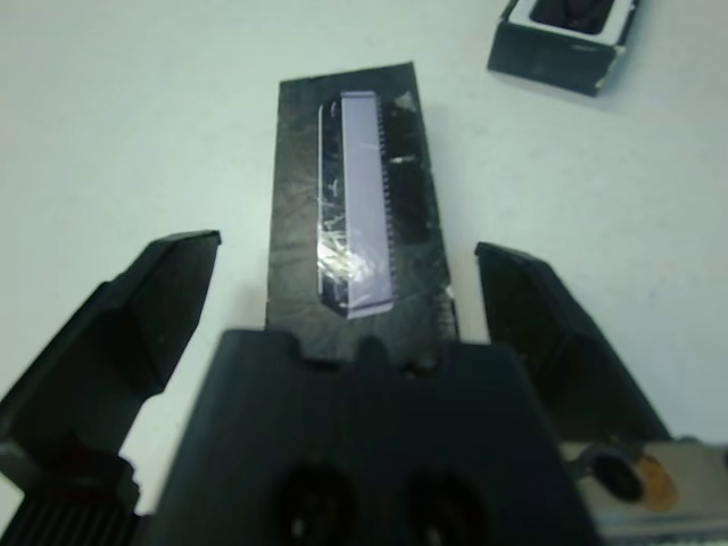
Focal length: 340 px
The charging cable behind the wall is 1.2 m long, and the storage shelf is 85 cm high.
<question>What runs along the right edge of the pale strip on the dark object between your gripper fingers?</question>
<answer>A row of small, evenly spaced tooth-like marks runs along it.</answer>
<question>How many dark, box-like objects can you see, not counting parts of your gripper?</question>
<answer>There are two dark, box-like objects.</answer>
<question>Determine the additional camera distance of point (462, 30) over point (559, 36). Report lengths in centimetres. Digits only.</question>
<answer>3.6</answer>
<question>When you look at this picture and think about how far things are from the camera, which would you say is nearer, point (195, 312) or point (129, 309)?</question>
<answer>point (129, 309)</answer>
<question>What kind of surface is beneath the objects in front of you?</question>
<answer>A plain whitish surface</answer>
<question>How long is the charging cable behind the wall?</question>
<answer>1.2 m</answer>
